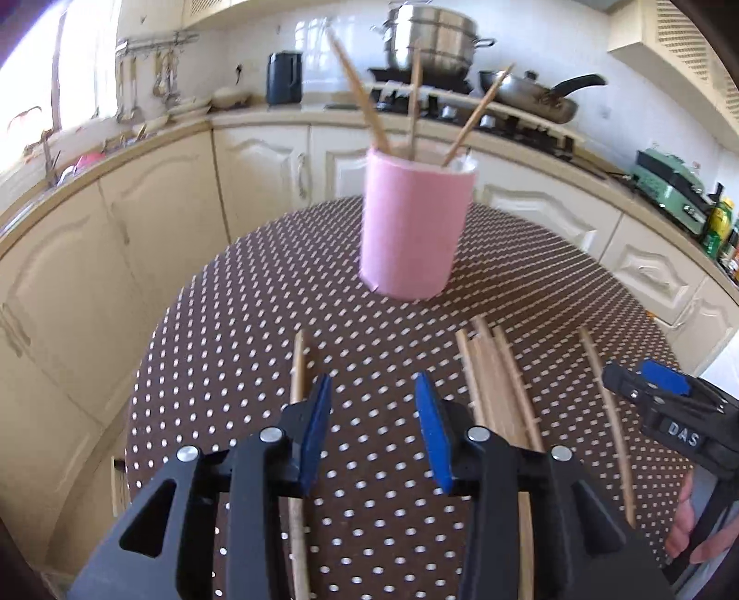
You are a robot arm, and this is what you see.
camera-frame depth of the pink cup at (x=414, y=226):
0.191 metres
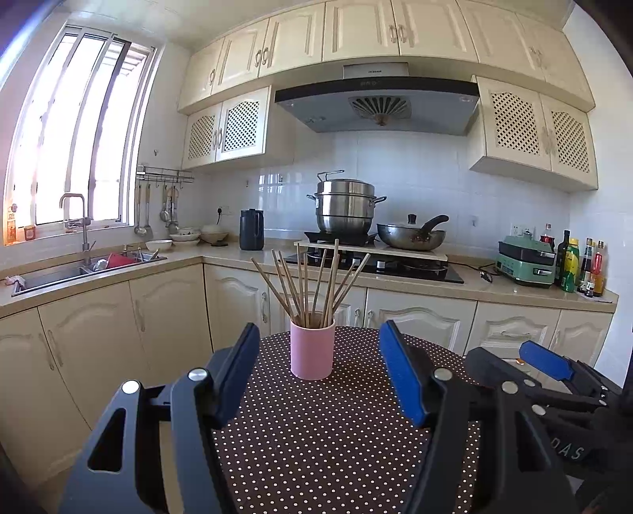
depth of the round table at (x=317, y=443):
0.271 metres
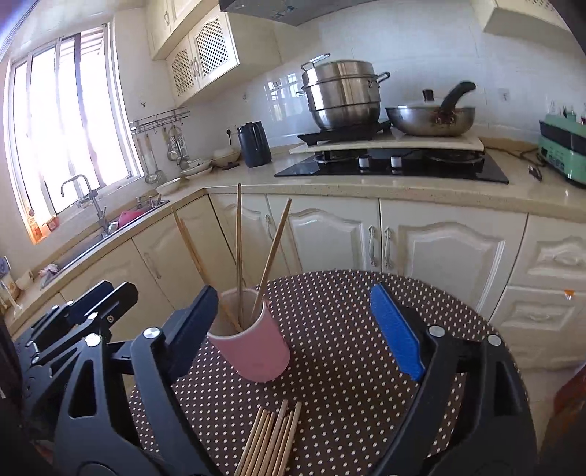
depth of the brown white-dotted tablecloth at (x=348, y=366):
0.250 metres
